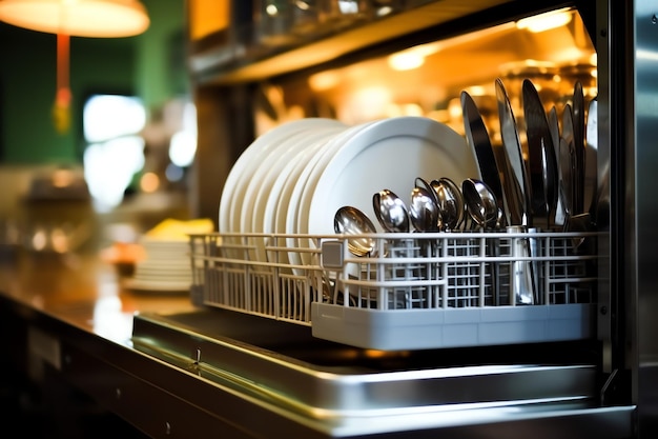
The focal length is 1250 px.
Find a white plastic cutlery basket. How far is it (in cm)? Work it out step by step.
Location: (408, 285)
Edges: (193, 276), (594, 295)
Span in pixels = √((594 - 193)² + (295 - 276)²) = 401 px
Actual span ≈ 43.6 cm
Depth = focal length × actual span / span in pixels = 1250 × 43.6 / 401 = 135.9 cm
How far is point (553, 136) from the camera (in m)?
1.491
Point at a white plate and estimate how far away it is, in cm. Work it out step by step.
Location: (387, 165)
Edges: (303, 207), (460, 136)
Span in pixels = √((460 - 303)² + (207 - 136)²) = 172 px
Actual span ≈ 21.9 cm
Depth = focal length × actual span / span in pixels = 1250 × 21.9 / 172 = 159.2 cm
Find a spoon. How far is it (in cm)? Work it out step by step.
Location: (449, 202)
Edges: (443, 177), (455, 227)
Span in pixels = √((455 - 443)² + (227 - 177)²) = 51 px
Actual span ≈ 5.9 cm
Depth = focal length × actual span / span in pixels = 1250 × 5.9 / 51 = 144.6 cm
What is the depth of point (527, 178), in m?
1.492
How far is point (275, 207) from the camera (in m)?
1.691
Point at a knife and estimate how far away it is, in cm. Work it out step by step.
Location: (539, 156)
Edges: (528, 79), (548, 226)
Span in pixels = √((548 - 528)² + (226 - 79)²) = 148 px
Actual span ≈ 17.5 cm
Depth = focal length × actual span / span in pixels = 1250 × 17.5 / 148 = 147.8 cm
